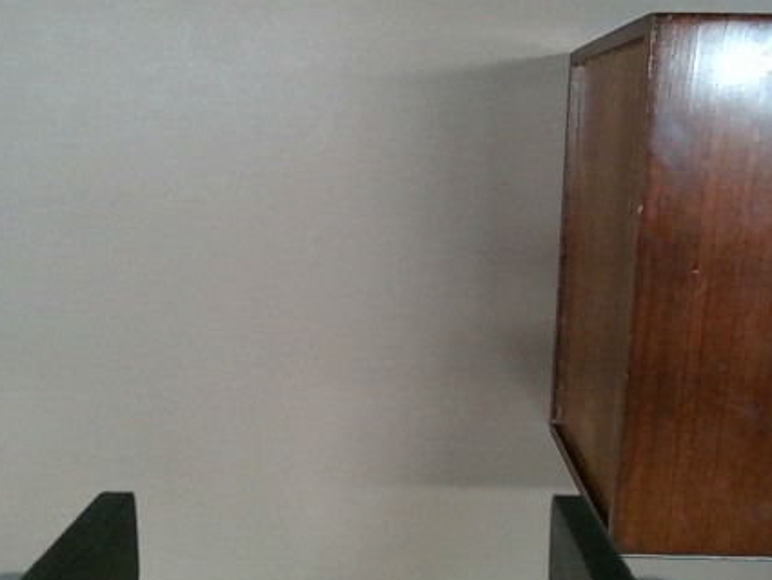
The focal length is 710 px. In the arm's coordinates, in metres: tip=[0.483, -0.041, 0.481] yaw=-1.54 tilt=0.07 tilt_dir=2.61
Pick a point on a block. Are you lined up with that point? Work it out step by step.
Block: pixel (758, 395)
Going straight down, the gripper lands at: (394, 257)
Gap right in the picture ~ 0.233 m
Gap up in the picture ~ -0.064 m
Picture right, in the arm's axes = (cos(yaw), sin(yaw)) = (cos(-1.54), sin(-1.54)) = (0.031, -1.000)
Picture up, in the arm's axes = (-sin(yaw), cos(yaw)) = (1.000, 0.031)
Move = gap right * picture right + gap up * picture up = 0.233 * (0.031, -1.000) + (-0.064) * (1.000, 0.031) = (-0.057, -0.235) m
Target = tip + move = (0.483, -0.041) + (-0.057, -0.235) = (0.426, -0.276) m
Distance to move = sqrt((-0.057)**2 + (-0.235)**2) = 0.242 m
Lined up (within 0.02 m)? 0.242 >= 0.02, so no
